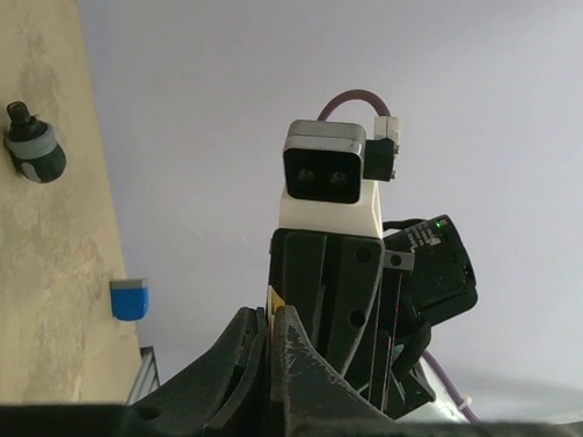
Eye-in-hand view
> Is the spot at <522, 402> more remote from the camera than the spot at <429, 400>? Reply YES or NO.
YES
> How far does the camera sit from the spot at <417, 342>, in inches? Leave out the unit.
14.0
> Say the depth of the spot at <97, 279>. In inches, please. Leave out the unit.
23.3
